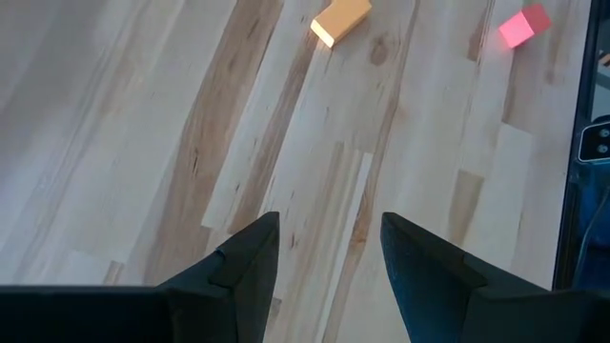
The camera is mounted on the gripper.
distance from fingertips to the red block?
36.4 centimetres.
